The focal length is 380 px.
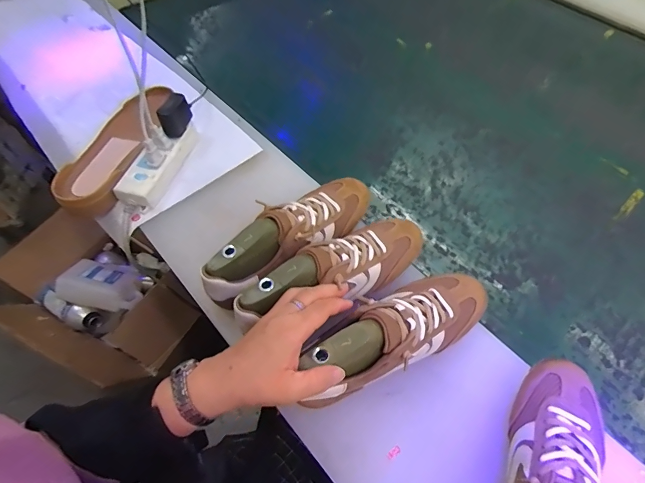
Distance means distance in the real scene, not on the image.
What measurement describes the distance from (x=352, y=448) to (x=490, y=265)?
324mm

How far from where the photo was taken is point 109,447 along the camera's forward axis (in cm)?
32.0

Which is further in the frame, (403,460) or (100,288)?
(100,288)

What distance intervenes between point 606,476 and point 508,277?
10.06 inches

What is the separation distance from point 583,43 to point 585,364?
0.78 meters

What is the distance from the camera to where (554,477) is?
0.30 meters

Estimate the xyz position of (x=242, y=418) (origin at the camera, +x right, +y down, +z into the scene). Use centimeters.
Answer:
(-13.1, 29.9, 63.9)

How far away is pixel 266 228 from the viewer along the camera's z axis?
0.43m

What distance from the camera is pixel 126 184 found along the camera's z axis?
57.1cm

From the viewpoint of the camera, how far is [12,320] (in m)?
1.07

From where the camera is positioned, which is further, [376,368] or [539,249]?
[539,249]

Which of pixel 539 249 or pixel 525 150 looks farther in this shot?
pixel 525 150

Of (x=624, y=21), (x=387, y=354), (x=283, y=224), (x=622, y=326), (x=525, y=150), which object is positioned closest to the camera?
(x=387, y=354)

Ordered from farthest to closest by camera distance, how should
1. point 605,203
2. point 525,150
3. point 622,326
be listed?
point 525,150, point 605,203, point 622,326

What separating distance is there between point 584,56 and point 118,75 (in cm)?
97.6

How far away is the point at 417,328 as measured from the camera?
14.92 inches

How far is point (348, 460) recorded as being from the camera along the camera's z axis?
380mm

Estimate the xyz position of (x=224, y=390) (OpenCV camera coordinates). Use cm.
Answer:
(-8.0, 12.4, 31.8)

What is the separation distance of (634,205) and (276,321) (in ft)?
2.04

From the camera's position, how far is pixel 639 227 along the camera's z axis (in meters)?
0.57

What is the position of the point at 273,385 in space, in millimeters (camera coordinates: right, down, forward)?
(-40, 122, 321)

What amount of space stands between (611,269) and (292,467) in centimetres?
53.5

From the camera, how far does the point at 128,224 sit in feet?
1.85
